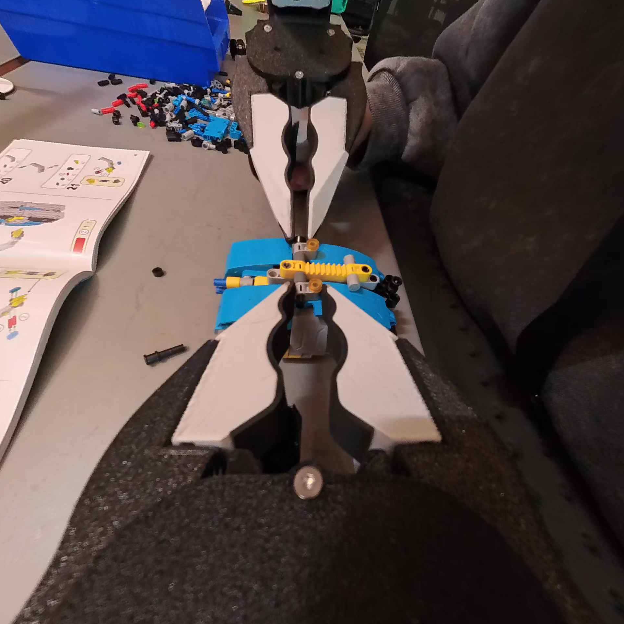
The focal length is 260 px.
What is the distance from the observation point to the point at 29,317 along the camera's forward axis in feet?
0.527

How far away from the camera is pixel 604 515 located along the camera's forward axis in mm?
143

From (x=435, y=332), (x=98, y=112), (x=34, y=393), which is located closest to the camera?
(x=34, y=393)

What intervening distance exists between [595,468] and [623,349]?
0.225ft

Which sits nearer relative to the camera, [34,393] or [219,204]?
[34,393]

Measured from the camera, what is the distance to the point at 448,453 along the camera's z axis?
6.0 centimetres

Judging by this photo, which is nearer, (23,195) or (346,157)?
(346,157)

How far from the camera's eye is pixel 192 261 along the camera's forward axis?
0.227 meters

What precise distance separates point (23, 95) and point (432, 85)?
19.55 inches

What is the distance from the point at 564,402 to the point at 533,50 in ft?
0.687

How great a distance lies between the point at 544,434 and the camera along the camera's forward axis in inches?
6.51

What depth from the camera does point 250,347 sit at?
0.091 m

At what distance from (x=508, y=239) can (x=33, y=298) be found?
305 millimetres

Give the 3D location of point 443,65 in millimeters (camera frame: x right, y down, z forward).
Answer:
(139, -262, 280)

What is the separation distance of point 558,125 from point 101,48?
0.577 metres

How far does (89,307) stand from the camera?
0.188 m

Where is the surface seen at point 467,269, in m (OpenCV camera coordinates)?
(0.123, -0.033, 0.208)

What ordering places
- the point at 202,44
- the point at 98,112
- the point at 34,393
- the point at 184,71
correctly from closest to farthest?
the point at 34,393 < the point at 98,112 < the point at 202,44 < the point at 184,71

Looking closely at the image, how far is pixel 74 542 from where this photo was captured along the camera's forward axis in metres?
0.047

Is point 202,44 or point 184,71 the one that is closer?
point 202,44

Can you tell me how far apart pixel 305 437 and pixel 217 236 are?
19.3cm

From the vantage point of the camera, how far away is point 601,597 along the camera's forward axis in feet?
0.406

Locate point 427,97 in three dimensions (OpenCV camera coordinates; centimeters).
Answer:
(12.1, -22.5, 27.6)
